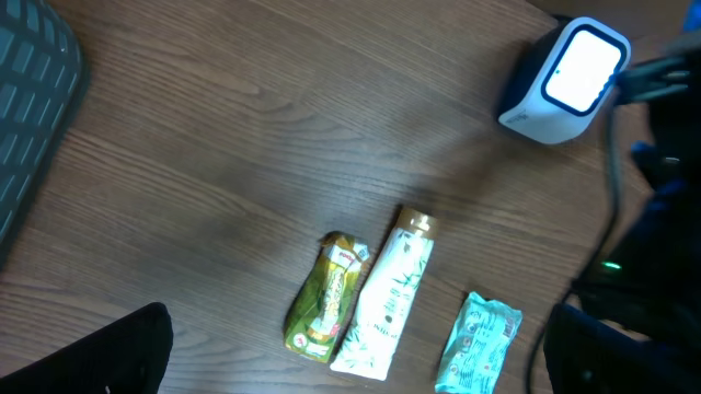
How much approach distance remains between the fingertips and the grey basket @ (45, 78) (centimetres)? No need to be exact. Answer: About 25 cm.
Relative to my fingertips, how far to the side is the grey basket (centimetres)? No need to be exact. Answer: Left 26 cm.
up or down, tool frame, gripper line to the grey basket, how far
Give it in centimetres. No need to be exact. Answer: Up 3 cm.
